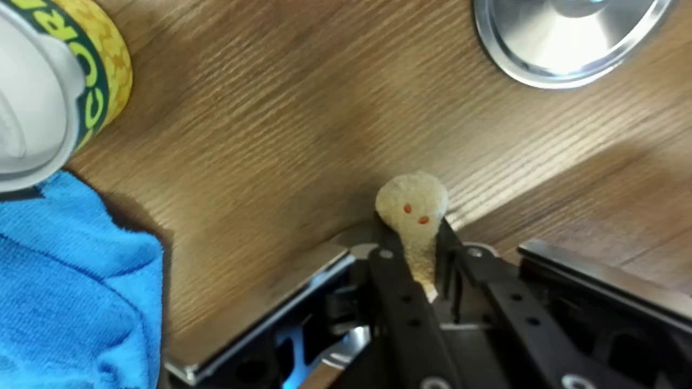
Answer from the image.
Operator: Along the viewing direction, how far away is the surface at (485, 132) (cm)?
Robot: Around 20.5 centimeters.
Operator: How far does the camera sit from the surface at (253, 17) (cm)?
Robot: Approximately 16.6 centimeters.
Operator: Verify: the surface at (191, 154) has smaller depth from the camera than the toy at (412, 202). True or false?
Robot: False
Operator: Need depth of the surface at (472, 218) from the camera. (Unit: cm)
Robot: The camera is 23.2 centimeters from the surface at (472, 218).
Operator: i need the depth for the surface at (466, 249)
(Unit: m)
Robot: 0.130 meters, roughly.
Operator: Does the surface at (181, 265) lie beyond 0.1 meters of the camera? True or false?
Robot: True
